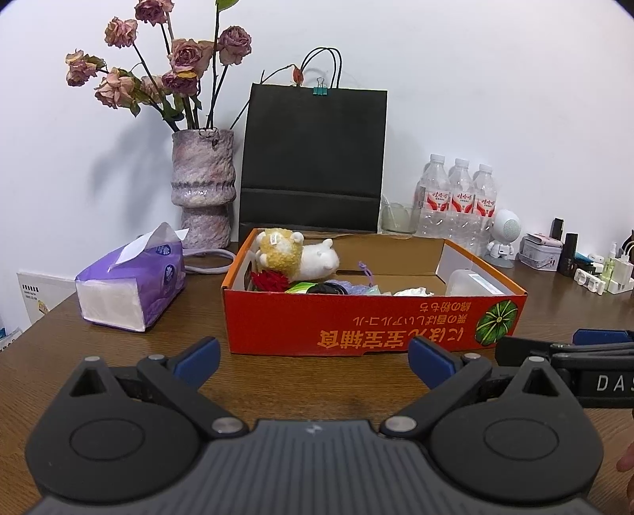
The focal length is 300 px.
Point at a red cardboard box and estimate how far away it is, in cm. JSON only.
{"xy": [272, 324], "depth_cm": 26.1}
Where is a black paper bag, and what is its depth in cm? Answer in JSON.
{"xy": [313, 151], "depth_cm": 49.4}
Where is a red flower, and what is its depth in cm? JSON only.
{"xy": [269, 279], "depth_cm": 36.5}
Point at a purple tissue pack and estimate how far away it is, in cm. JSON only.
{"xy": [126, 288], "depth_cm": 26.5}
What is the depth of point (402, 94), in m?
0.545
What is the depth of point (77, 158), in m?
0.577
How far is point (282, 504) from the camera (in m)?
0.038
